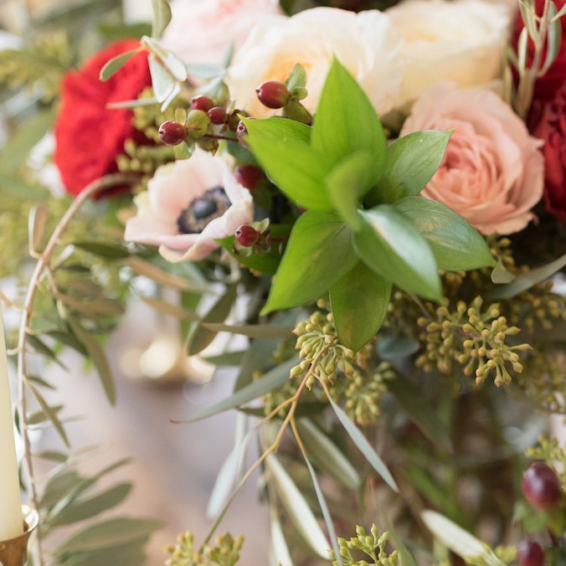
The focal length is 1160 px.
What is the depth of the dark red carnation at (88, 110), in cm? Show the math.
Opposite edges: (111, 43), (88, 185)
Physical size ~ 8.4 cm
Size in pixels = sqrt((111 - 88)**2 + (185 - 43)**2) = 144 px
Distance = focal length * physical size / size in pixels = 1160 * 8.4 / 144 = 67.7 cm
